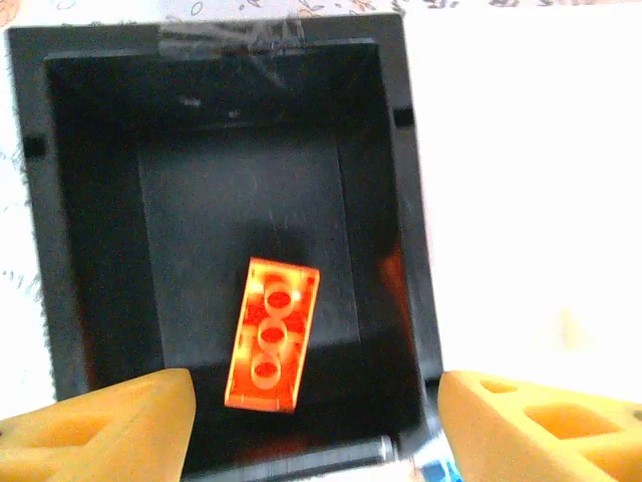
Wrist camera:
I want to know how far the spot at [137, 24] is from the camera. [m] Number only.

0.116

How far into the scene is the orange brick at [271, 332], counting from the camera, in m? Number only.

0.172

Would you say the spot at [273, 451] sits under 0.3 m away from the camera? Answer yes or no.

yes

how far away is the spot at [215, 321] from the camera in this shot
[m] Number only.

0.192

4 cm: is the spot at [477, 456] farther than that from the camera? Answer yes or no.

yes

